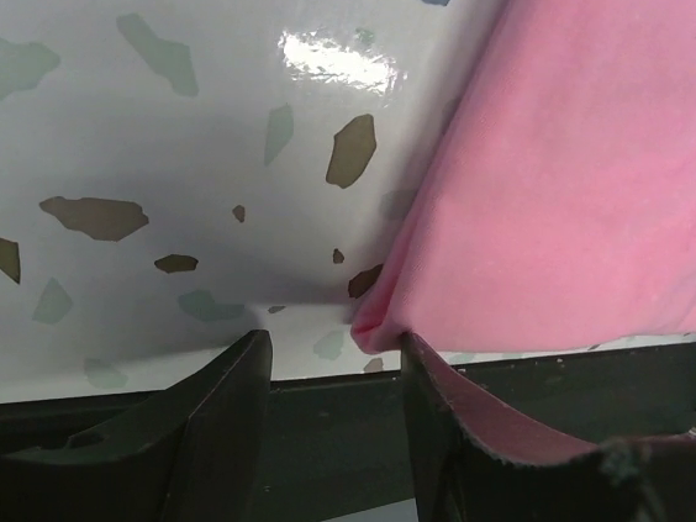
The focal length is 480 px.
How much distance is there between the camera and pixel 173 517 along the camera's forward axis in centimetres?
6.6

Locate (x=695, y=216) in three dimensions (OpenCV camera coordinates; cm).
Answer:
(13.8, -1.8, 18.5)

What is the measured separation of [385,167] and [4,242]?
0.090 meters

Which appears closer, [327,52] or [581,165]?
[327,52]

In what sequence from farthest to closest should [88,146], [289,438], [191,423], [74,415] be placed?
[289,438] → [74,415] → [88,146] → [191,423]

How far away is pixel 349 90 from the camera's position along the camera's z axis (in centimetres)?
11.1

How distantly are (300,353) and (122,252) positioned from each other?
0.234 ft

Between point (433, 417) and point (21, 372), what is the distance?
0.111m

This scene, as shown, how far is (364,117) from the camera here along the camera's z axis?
4.61 inches

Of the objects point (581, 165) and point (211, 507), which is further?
point (581, 165)

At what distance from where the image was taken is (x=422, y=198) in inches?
5.32

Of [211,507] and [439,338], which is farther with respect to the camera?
[439,338]

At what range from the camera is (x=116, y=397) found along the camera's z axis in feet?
0.484

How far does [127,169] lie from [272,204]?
0.114ft

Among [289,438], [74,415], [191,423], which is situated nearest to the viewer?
[191,423]

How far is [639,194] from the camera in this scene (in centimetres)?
16.1

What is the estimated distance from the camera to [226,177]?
114 mm

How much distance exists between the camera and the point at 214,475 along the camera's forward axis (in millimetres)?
85

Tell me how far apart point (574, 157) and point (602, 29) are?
1.41 inches

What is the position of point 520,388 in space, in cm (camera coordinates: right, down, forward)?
(8.8, 6.5, 24.4)

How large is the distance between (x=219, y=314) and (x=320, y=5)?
87mm

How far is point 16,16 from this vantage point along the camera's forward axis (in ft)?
0.267

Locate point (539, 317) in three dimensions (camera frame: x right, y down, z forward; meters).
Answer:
(0.073, 0.022, 0.181)
